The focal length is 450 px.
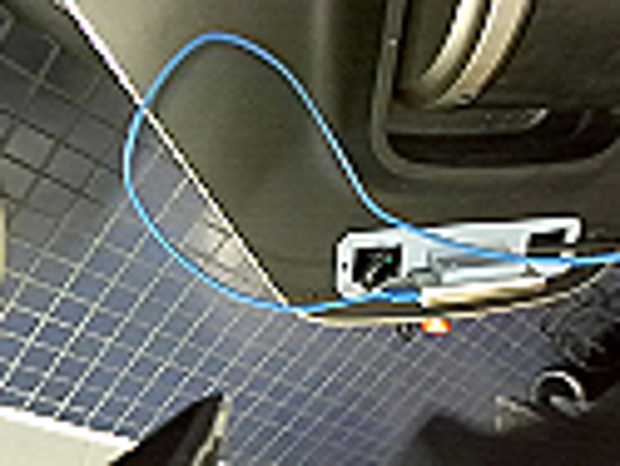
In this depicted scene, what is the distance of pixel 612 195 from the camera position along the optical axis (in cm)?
40.8

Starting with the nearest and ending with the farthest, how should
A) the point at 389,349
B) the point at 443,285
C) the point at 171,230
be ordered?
1. the point at 443,285
2. the point at 171,230
3. the point at 389,349

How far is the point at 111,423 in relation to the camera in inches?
31.17

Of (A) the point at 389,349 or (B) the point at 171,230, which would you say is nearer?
(B) the point at 171,230

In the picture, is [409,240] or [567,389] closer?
[409,240]

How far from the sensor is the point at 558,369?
1.119m

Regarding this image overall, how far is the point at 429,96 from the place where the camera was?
0.884ft

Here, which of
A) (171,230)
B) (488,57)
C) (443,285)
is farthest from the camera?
(171,230)

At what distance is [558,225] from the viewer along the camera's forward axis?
0.403 m

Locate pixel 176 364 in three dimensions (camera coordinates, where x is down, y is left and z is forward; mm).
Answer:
(234, 238, 774)

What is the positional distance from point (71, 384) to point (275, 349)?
35.6 centimetres

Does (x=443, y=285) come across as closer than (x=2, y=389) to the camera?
Yes

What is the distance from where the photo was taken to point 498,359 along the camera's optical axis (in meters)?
1.037

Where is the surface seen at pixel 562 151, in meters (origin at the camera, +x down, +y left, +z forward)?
(-0.065, -0.202, 0.368)

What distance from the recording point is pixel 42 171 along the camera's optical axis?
22.62 inches

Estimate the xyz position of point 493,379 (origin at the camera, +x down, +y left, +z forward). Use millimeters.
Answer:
(347, -433, 1063)

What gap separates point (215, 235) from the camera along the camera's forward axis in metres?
0.692

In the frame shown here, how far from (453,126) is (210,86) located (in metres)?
0.214

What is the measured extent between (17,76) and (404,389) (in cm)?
90.3

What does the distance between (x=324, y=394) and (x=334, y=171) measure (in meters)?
0.705

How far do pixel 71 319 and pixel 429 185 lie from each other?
598 mm

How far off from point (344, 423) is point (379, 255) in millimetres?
748

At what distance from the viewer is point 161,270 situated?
2.253ft
